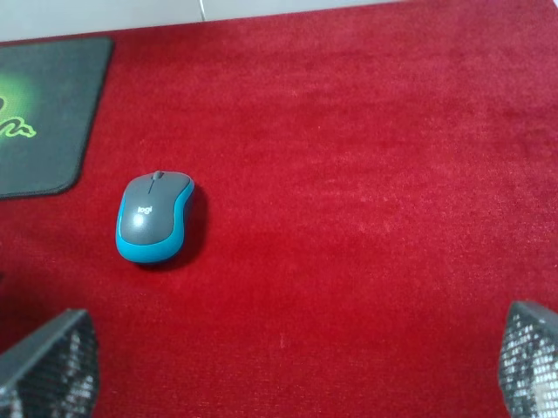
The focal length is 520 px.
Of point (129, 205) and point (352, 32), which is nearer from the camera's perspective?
point (129, 205)

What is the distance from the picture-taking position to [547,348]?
10.2 cm

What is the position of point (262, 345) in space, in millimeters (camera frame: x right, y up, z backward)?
(-10, -95, -377)

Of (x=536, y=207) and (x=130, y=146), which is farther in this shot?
(x=130, y=146)

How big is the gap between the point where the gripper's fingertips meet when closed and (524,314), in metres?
0.049

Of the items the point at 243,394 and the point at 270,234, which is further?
the point at 270,234

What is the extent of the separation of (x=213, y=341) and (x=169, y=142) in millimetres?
220

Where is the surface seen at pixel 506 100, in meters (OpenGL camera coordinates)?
(0.217, 0.106, -0.503)

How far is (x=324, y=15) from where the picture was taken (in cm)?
62.2

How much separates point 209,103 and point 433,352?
33.3 cm

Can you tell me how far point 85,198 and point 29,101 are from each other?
0.166 metres

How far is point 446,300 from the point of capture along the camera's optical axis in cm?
38.4

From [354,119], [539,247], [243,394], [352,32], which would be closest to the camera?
[243,394]

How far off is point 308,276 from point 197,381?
0.369 feet

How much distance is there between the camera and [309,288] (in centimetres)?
40.2

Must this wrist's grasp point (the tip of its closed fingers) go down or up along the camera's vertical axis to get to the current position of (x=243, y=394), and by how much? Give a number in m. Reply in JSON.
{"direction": "down", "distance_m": 0.093}

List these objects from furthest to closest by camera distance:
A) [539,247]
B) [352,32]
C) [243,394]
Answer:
[352,32] → [539,247] → [243,394]

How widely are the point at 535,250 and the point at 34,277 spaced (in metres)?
0.397

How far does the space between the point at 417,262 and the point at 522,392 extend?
300 millimetres

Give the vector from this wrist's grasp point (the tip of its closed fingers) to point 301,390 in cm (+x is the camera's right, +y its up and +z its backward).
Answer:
(1.2, -8.9, -23.5)

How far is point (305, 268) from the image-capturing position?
413mm

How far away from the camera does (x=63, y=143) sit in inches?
20.73

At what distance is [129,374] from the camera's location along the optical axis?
375 mm

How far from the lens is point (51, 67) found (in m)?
0.608

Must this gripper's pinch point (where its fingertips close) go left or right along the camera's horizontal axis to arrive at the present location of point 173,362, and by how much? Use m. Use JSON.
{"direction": "left", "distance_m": 0.079}

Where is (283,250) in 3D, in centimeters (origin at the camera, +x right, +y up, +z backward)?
(0.5, -3.1, -42.6)

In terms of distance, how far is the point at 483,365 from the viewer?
1.156ft
